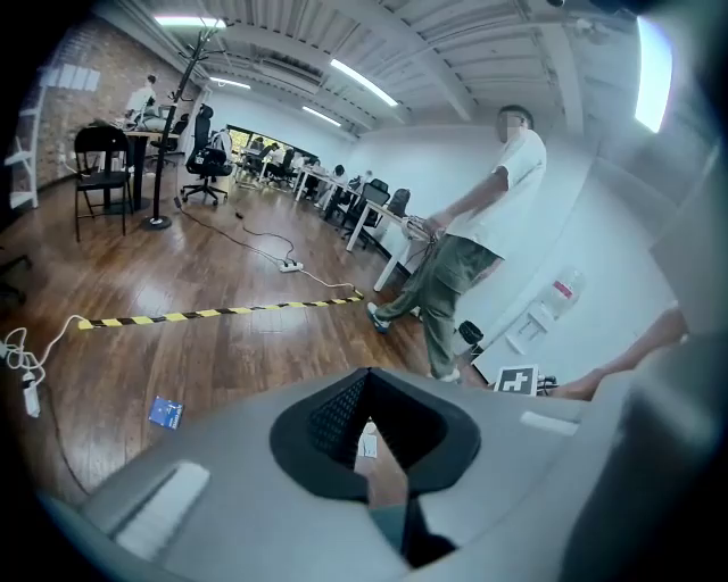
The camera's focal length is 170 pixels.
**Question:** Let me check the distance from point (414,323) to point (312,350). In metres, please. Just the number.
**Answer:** 1.09

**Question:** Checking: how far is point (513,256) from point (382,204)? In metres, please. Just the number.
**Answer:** 2.22

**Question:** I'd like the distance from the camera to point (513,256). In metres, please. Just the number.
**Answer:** 1.34

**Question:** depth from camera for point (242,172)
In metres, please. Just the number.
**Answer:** 3.66

